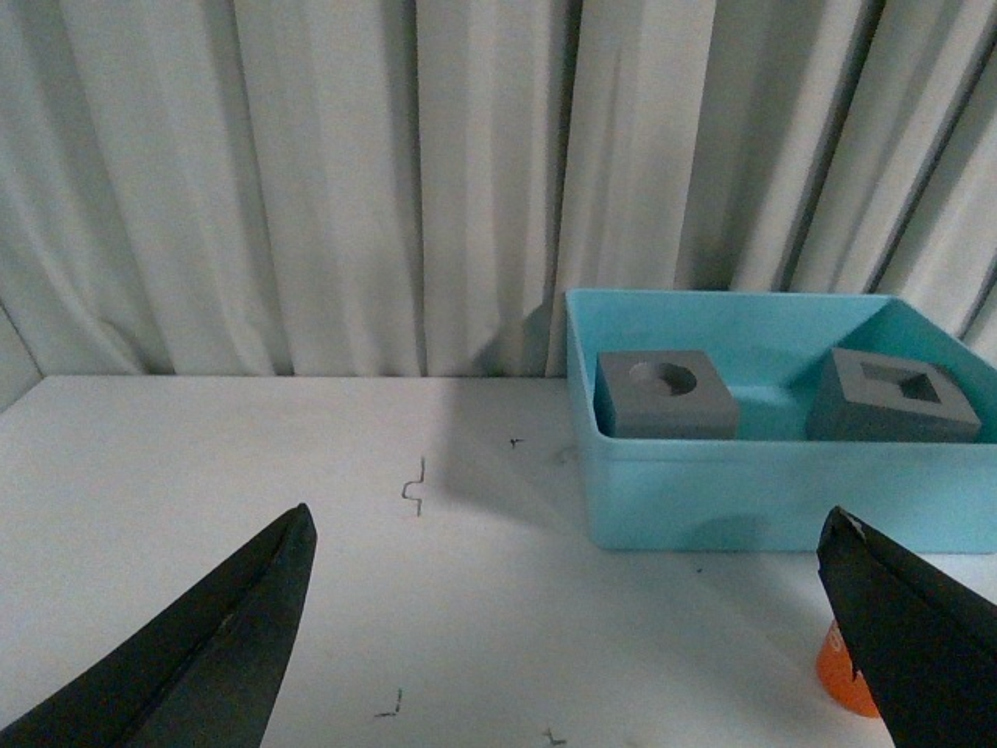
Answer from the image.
Report the depth value at the blue box at (683, 479). Measure in metres. No need to be exact. 0.40 m
If the gripper were to line up with the blue box at (683, 479), would it shift left or right? Right
